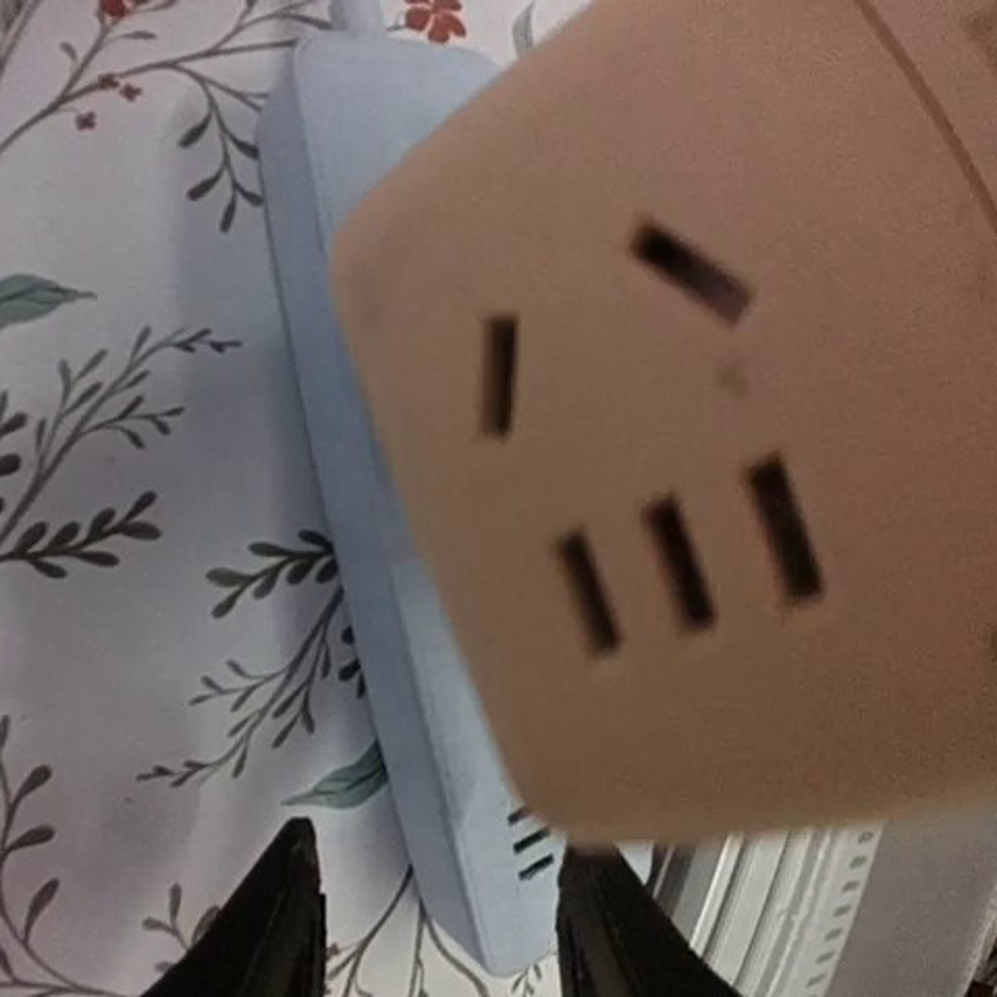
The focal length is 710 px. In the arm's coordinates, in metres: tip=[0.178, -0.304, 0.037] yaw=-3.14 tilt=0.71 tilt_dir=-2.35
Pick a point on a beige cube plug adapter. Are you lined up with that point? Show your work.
Beige cube plug adapter: pixel (725, 316)
Going straight down, the gripper lands at: (338, 774)
Offset right in the picture ~ -0.020 m (as if seen from straight overhead; perspective puts the point's pixel right of the landing spot)
Offset up in the picture ~ 0.058 m
Picture right, in the arm's axes = (cos(yaw), sin(yaw)) = (cos(-3.14), sin(-3.14)) = (-1.000, -0.002)
Picture up, in the arm's axes = (-sin(yaw), cos(yaw)) = (0.002, -1.000)
Move = offset right * picture right + offset up * picture up = -0.020 * (-1.000, -0.002) + 0.058 * (0.002, -1.000) = (0.020, -0.058) m
Goal = tip + move = (0.178, -0.304) + (0.020, -0.058) = (0.198, -0.362) m
Distance to move = sqrt(0.020**2 + (-0.058)**2) = 0.061 m
Lined up (within 0.02 m)? 0.061 >= 0.02, so no
